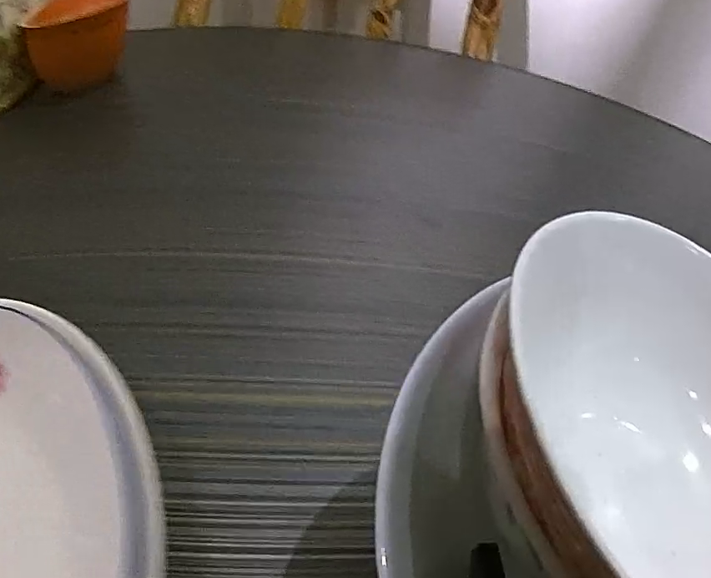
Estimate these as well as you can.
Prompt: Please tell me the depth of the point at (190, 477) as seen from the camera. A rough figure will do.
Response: 16 centimetres

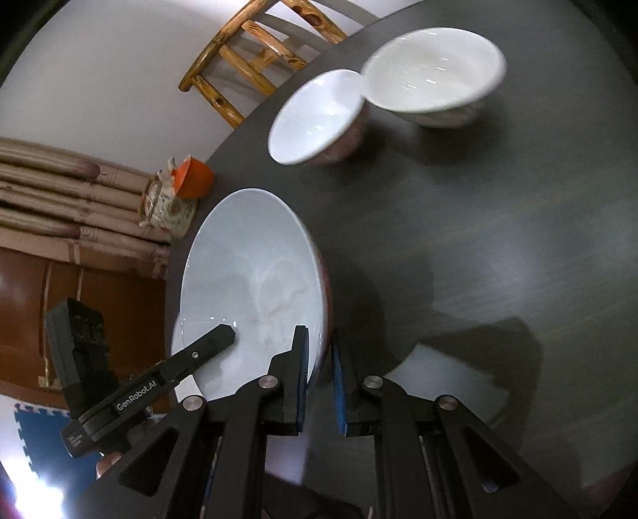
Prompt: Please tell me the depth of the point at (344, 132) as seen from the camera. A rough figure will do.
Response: 16 centimetres

